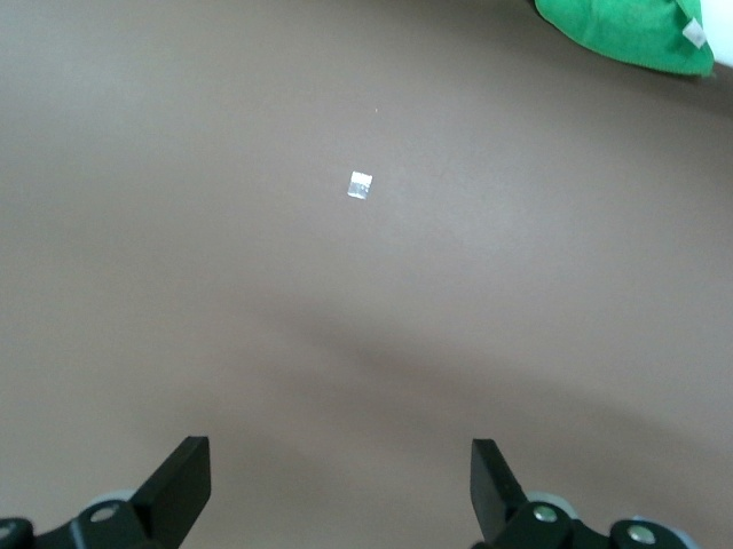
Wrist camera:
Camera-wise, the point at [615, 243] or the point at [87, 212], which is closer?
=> The point at [615, 243]
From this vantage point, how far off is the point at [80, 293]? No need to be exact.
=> 61 centimeters
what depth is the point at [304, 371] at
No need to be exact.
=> 58 centimeters
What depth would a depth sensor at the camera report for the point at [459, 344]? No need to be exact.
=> 55 centimeters
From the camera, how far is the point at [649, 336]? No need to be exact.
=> 52 centimeters
